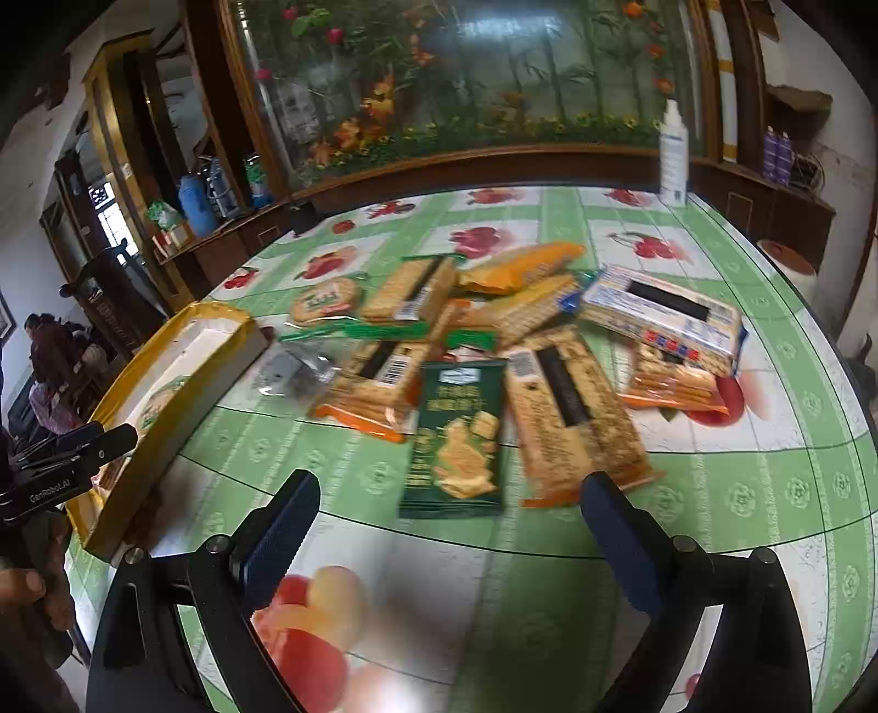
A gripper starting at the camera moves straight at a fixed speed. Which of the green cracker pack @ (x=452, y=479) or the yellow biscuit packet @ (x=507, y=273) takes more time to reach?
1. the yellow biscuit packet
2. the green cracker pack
1.
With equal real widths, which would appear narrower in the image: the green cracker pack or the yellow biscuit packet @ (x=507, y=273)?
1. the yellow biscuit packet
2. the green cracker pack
1.
